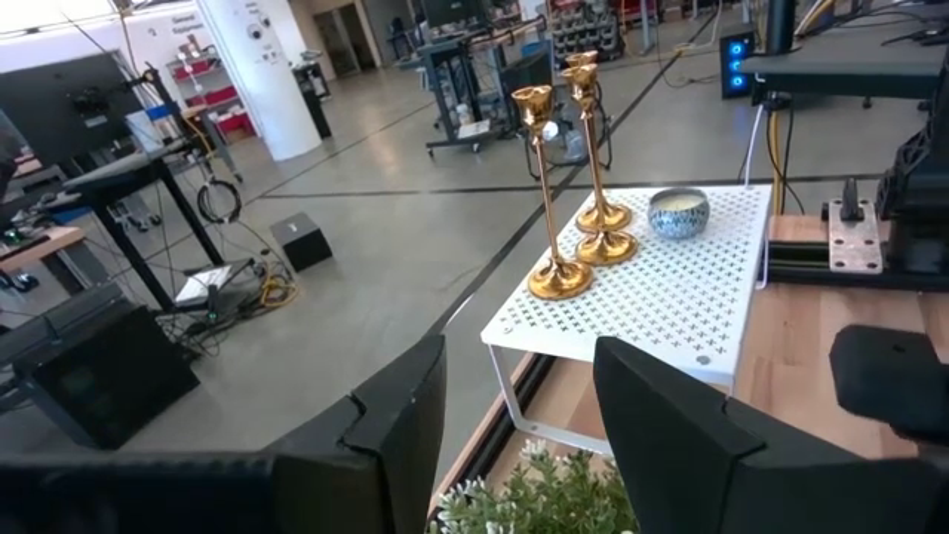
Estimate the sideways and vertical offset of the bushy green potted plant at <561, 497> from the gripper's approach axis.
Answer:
Go 37 millimetres right and 162 millimetres down.
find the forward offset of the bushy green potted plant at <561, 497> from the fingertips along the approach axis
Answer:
The bushy green potted plant at <561, 497>: 119 millimetres.
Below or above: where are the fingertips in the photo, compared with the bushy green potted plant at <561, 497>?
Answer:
The fingertips appear above the bushy green potted plant at <561, 497> in the photo.
